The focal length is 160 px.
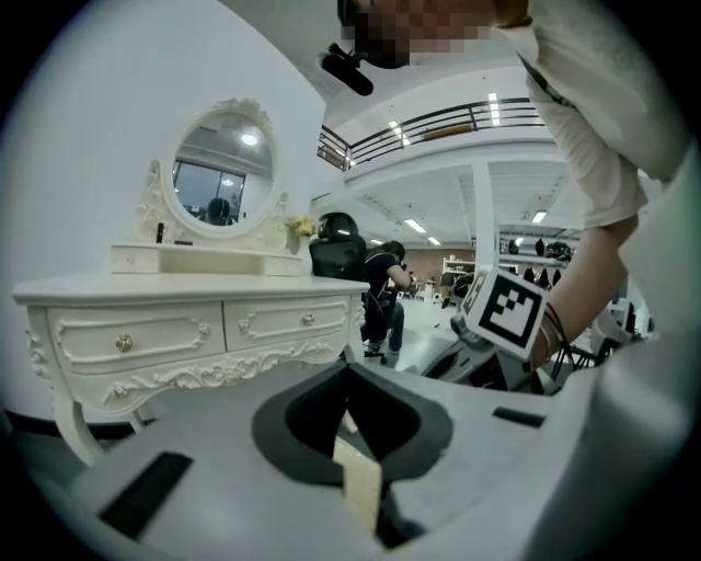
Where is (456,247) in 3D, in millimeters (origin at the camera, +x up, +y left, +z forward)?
(1125, -3639, 5026)

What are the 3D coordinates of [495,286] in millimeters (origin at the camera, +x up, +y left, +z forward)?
(-6, -128, 117)

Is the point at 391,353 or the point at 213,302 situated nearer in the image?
the point at 213,302

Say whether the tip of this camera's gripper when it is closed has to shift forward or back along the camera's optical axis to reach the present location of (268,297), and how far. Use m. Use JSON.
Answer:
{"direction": "forward", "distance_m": 0.251}

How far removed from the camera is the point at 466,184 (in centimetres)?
251.3

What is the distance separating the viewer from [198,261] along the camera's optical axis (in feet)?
1.471

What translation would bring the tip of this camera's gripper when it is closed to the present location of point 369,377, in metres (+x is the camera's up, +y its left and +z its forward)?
(-0.002, -0.003, -0.025)

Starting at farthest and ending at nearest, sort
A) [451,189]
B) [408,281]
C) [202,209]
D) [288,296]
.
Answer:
[451,189]
[408,281]
[202,209]
[288,296]

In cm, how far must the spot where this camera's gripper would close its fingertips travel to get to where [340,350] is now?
47.3

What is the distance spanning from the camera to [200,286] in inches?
10.08

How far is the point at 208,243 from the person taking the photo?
523 millimetres

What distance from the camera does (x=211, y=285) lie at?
28.1cm

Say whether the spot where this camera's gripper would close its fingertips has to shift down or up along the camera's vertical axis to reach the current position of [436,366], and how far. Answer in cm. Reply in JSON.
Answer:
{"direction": "down", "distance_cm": 6.2}

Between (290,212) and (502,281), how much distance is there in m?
0.881

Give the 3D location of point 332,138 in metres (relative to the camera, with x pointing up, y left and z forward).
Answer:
(3.243, 0.399, 3.088)

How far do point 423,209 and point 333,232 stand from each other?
3.834 metres

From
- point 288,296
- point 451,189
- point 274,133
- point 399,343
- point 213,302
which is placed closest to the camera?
point 213,302

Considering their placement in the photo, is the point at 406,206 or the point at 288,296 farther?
the point at 406,206

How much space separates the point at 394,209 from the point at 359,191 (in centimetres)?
149.0

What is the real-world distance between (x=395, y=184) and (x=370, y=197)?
116.0cm

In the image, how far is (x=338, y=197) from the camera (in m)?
3.400

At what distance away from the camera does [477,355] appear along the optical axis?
0.416 ft

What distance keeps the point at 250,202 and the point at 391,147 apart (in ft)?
10.795

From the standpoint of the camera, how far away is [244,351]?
1.094ft

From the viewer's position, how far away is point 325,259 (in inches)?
39.88

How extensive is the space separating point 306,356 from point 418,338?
6.858ft

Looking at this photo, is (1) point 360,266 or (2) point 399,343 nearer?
(1) point 360,266
